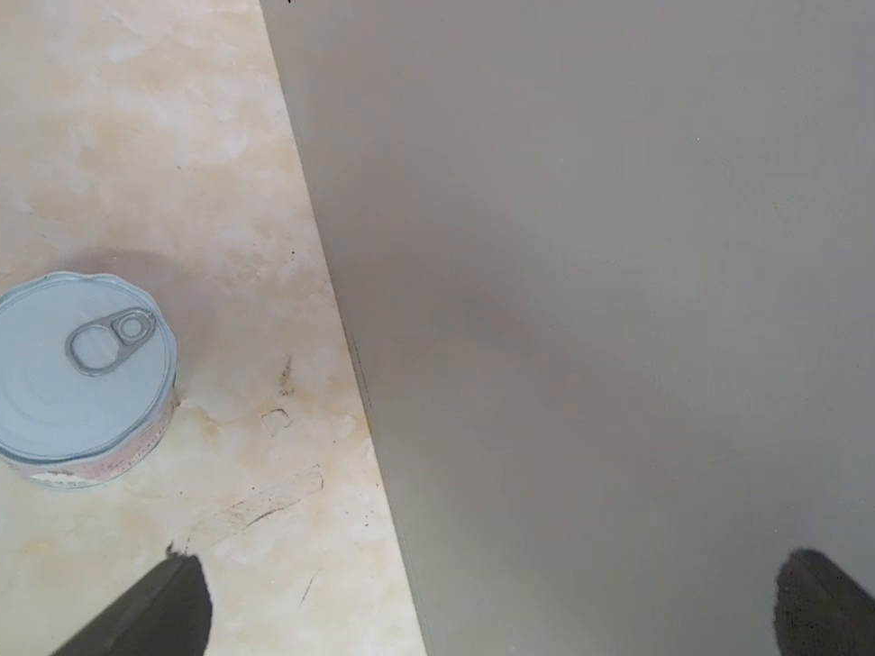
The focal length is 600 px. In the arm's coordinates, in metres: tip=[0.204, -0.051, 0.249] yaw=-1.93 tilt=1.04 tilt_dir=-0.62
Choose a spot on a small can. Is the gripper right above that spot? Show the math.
Small can: pixel (65, 369)
Spot straight below the gripper: (276, 609)
Gap right in the image ~ -0.100 m
Gap up in the image ~ 0.078 m
Image right, in the arm's axes = (cos(yaw), sin(yaw)) = (cos(-1.93), sin(-1.93)) = (-0.352, -0.936)
Image up, in the arm's axes = (-sin(yaw), cos(yaw)) = (0.936, -0.352)
Move = gap right * image right + gap up * image up = -0.100 * (-0.352, -0.936) + 0.078 * (0.936, -0.352) = (0.108, 0.066) m
Target = tip + move = (0.204, -0.051) + (0.108, 0.066) = (0.312, 0.015) m
Length of the move = sqrt(0.108**2 + 0.066**2) = 0.127 m
Lined up (within 0.02 m)? 0.127 >= 0.02, so no
